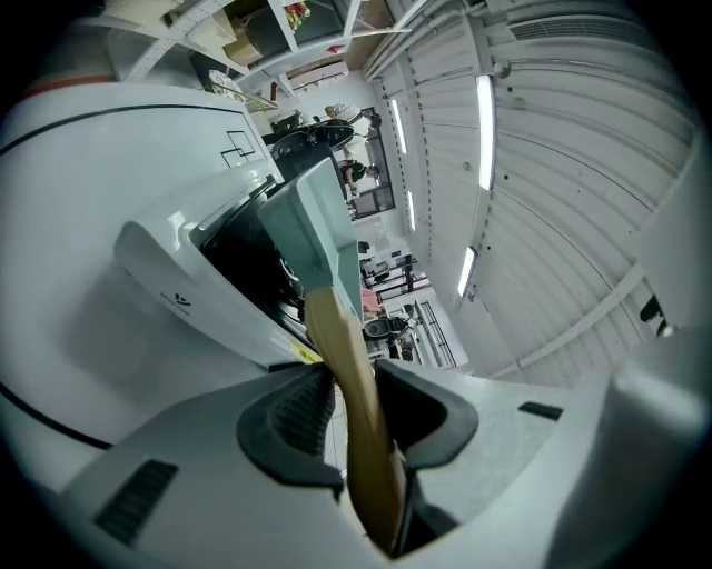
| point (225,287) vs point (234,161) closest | Point (225,287). |
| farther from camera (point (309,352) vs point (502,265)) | Point (502,265). |
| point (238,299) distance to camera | 123 mm. |
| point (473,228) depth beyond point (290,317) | 2118 mm. |
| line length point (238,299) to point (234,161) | 348 mm. |
